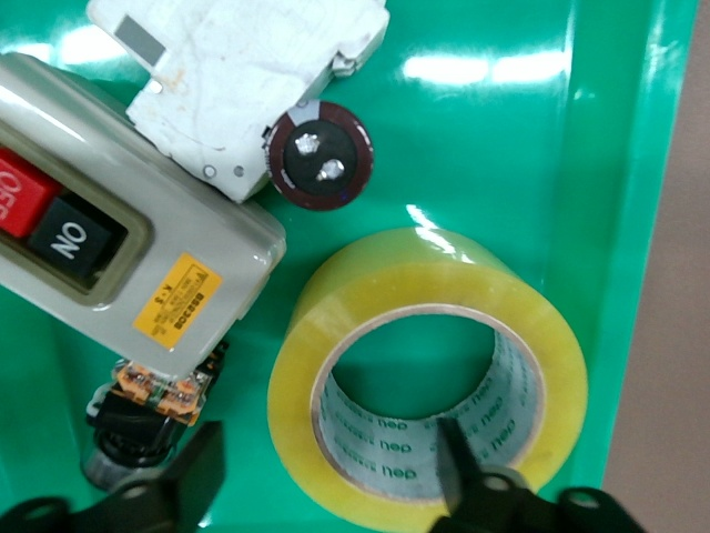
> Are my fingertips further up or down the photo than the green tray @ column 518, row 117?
down
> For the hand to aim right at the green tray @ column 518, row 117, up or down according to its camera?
up
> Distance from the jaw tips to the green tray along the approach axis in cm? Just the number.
0.9
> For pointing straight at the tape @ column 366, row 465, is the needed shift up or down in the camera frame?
down
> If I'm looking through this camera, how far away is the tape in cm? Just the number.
17.1
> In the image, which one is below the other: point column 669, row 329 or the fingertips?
the fingertips
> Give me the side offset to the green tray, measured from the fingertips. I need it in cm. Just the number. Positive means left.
-7.1
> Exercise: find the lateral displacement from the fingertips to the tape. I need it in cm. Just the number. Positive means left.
-1.4
